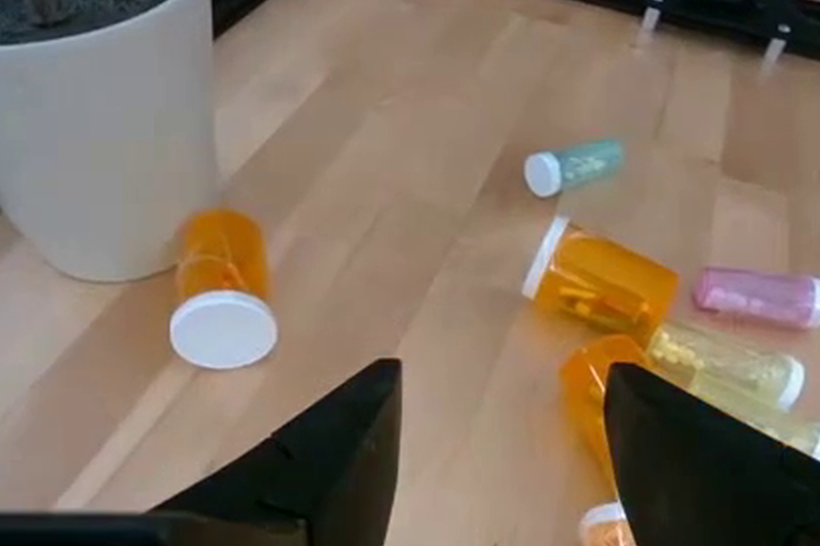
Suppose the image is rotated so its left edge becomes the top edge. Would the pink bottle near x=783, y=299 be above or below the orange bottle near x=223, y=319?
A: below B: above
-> A: below
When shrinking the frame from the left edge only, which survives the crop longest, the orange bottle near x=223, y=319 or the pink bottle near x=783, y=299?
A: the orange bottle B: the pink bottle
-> B: the pink bottle
